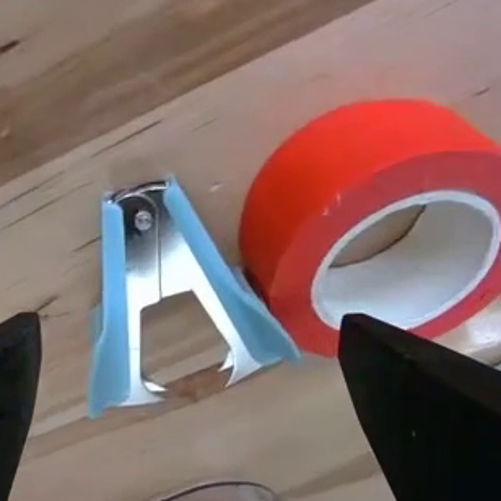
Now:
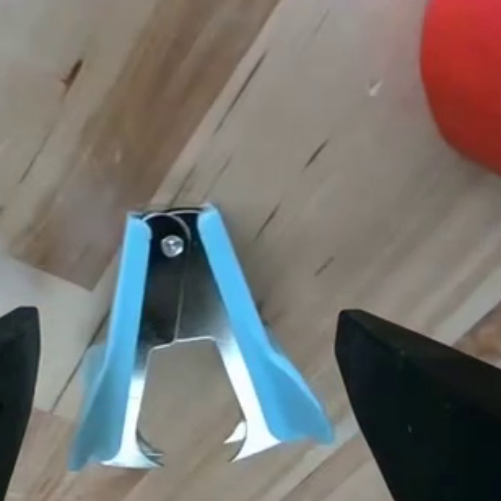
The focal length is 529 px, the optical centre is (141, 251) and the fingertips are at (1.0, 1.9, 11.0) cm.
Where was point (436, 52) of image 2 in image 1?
[263, 189]
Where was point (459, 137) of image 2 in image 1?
[248, 251]
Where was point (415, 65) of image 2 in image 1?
[247, 186]
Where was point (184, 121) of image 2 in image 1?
[78, 133]
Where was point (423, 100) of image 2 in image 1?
[240, 212]
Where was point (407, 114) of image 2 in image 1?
[225, 215]
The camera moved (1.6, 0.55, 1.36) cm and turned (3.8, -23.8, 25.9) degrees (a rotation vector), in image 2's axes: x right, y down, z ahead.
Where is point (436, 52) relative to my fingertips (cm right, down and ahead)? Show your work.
Match in image 1: (263, 189)
Lens distortion: small
With the camera's turn undone = (263, 189) rotated by (-3.8, 23.8, -25.9) degrees = (482, 104)
Disparity in y = 104 - 52 = 52 px
Pixels from centre = 104 - 251 = -147 px
Depth = (focal length * move down - pixels from centre * move ahead) / disparity = (529 * 0.55 - (-147) * 1.36) / 52 = (290.95 - (-199.92)) / 52 = 490.87 / 52 = 9.4 cm
Right of the camera = (x - centre x) * depth / focal length = (436 - 141) * 9.4 / 529 = 5.2 cm
Down from the camera = (y - centre y) * depth / focal length = (52 - 251) * 9.4 / 529 = -3.5 cm
Offset = (right, down, depth) - fingertips = (5.2, -3.5, 9.4) - (1.0, 1.9, 11.0) = (4.2, -5.4, -1.6) cm
Between the fingers? no
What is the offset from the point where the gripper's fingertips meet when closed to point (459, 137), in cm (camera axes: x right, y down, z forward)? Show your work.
Match in image 1: (248, 251)
Lens distortion: too large to triangulate
Estimated depth: about 9.6 cm
Right of the camera = (x - centre x) * depth / focal length = (459 - 141) * 9.6 / 529 = 5.8 cm
Down from the camera = (y - centre y) * depth / focal length = (137 - 251) * 9.6 / 529 = -2.1 cm
Offset = (right, down, depth) - fingertips = (5.8, -2.1, 9.6) - (1.0, 1.9, 11.0) = (4.8, -4.0, -1.4) cm
Between the fingers? no
